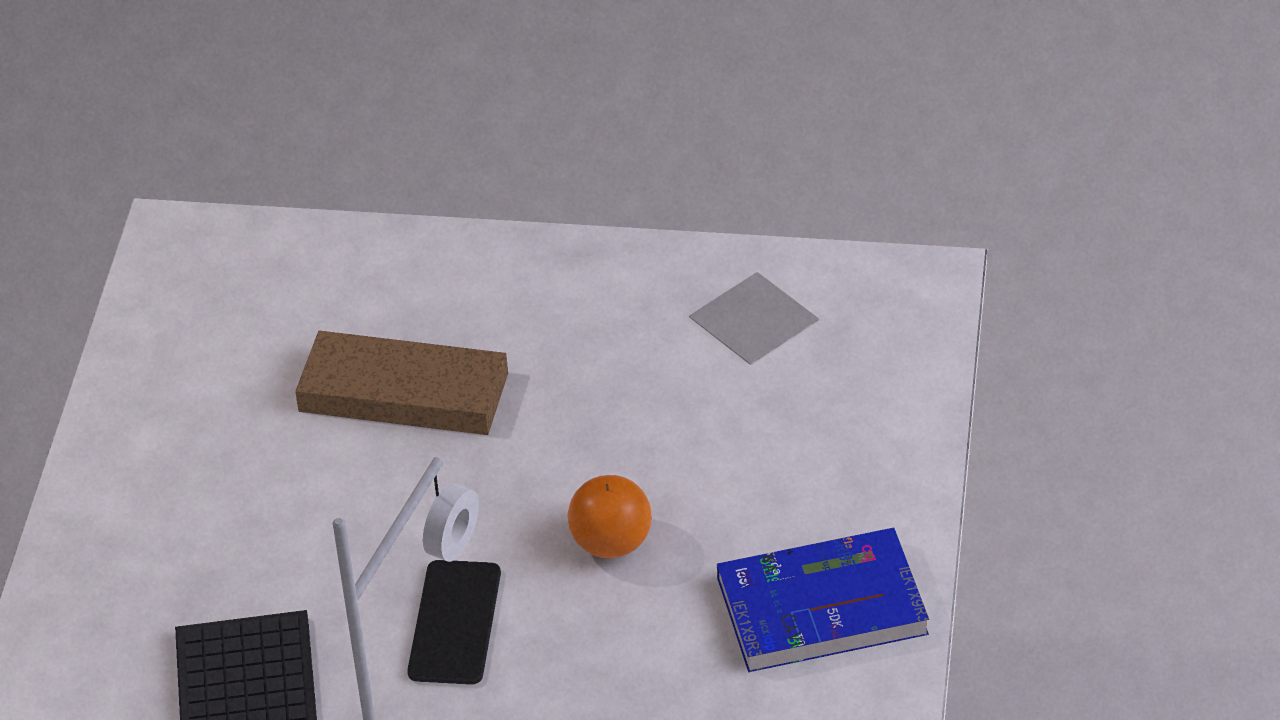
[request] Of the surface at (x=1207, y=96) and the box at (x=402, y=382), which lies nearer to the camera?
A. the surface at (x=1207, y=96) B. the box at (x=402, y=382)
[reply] B. the box at (x=402, y=382)
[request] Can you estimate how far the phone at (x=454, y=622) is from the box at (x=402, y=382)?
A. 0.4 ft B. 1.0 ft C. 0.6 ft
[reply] B. 1.0 ft
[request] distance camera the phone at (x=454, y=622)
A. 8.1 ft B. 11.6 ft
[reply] B. 11.6 ft
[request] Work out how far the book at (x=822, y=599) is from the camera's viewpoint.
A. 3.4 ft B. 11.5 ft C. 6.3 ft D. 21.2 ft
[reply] B. 11.5 ft
